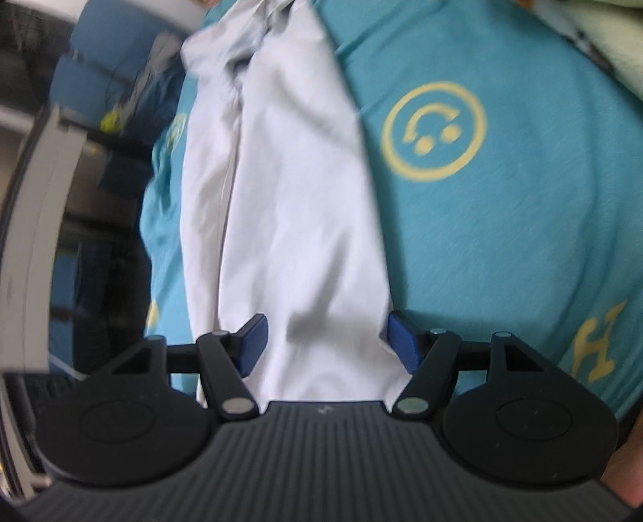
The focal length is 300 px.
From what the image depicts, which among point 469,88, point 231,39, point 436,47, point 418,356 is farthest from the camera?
point 231,39

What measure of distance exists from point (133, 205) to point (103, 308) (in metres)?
0.690

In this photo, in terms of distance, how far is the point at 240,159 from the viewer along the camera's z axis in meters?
0.201

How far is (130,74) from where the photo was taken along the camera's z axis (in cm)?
100.6

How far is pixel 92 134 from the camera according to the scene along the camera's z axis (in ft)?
2.172

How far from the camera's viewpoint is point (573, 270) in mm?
113

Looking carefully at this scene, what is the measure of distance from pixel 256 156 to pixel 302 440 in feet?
0.613

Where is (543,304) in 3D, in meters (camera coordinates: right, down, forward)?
(0.108, 0.027, 0.119)

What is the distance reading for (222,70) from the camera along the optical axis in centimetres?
30.5

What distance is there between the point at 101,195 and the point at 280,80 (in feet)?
5.286

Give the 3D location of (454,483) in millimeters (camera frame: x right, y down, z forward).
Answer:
(21, 39, 35)

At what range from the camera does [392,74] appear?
202mm

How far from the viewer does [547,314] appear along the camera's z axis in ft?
0.381

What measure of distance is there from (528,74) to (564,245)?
126 mm

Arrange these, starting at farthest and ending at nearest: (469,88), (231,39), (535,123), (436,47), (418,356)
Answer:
(231,39) → (436,47) → (469,88) → (535,123) → (418,356)

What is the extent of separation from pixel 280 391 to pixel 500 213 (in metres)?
0.168

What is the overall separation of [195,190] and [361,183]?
17.1cm

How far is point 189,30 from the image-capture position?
97.8cm

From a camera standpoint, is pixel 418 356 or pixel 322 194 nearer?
pixel 418 356

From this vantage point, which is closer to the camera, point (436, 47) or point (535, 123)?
point (535, 123)

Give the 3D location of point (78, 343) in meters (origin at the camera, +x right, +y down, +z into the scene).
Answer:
(-1.416, 0.536, 1.203)

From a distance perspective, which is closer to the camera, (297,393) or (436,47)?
(297,393)

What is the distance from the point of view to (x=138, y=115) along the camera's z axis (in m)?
0.897
